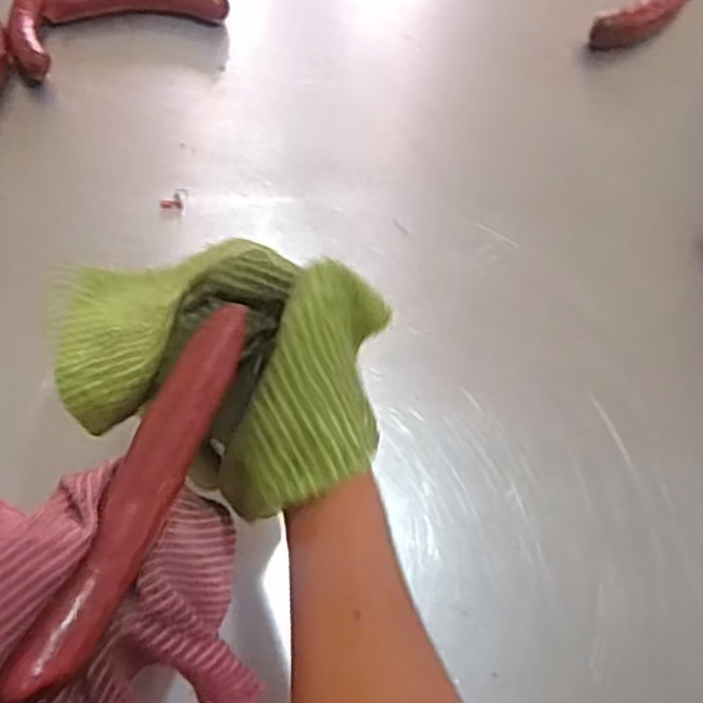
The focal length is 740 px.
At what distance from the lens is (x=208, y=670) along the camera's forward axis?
1.445ft

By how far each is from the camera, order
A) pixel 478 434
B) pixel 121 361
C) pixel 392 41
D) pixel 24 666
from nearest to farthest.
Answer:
pixel 24 666, pixel 121 361, pixel 478 434, pixel 392 41

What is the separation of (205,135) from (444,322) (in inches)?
14.88

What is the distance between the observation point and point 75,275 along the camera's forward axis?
1.864 ft

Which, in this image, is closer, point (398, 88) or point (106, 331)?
point (106, 331)

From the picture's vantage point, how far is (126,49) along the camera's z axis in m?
0.969

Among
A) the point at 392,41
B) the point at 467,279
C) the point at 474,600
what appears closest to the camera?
the point at 474,600

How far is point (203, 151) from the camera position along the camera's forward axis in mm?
926

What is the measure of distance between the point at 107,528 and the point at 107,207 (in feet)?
1.849

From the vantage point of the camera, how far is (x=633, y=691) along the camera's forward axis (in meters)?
0.785

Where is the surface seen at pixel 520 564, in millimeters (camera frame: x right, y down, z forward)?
(163, 217, 782)

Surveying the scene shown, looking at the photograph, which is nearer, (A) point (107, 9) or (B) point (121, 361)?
(B) point (121, 361)

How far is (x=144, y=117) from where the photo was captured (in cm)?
93.5

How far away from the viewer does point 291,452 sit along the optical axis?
46.8cm

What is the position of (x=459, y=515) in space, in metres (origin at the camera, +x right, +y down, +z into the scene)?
(0.106, 0.172, 0.794)

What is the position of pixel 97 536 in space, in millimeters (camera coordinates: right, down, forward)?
(-147, 108, 403)

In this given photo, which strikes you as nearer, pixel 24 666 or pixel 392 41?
pixel 24 666

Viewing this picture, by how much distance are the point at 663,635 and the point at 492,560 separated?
0.195 m

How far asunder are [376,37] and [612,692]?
0.843 metres

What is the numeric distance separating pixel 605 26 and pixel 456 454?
2.082 ft

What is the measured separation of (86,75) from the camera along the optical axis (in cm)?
94.8

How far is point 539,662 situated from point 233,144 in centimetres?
67.9

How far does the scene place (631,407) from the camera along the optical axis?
0.917m
